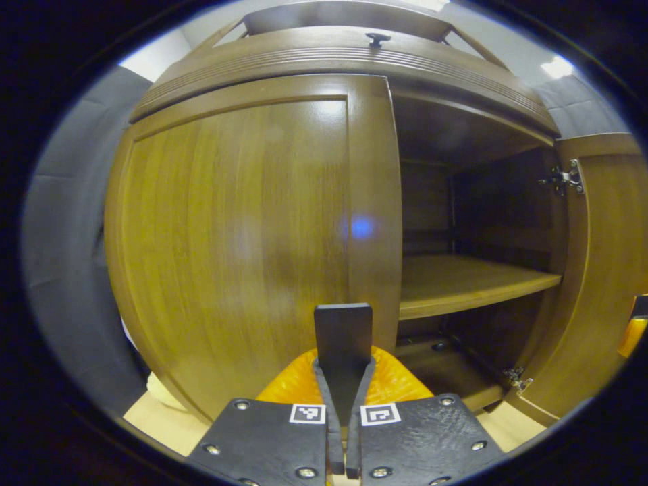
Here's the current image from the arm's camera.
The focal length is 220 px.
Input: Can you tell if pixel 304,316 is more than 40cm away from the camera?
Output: nope
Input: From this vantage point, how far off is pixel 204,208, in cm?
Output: 15.0cm
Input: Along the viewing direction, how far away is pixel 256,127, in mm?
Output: 146mm
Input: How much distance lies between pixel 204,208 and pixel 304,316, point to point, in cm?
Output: 12.4cm
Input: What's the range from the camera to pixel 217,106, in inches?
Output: 5.5in
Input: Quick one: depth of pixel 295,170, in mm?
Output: 150mm
